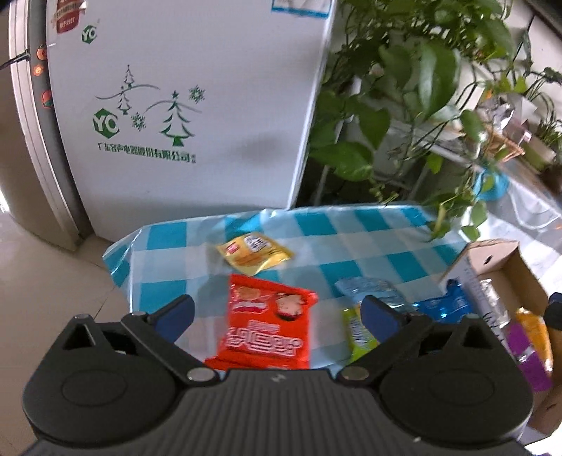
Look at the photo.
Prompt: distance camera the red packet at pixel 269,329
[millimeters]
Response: 227 millimeters

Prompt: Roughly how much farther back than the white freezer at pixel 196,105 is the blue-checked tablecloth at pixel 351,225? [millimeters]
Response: 100 millimeters

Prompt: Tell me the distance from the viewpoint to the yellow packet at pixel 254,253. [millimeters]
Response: 313 millimeters

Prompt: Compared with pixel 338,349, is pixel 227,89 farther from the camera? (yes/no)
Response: yes

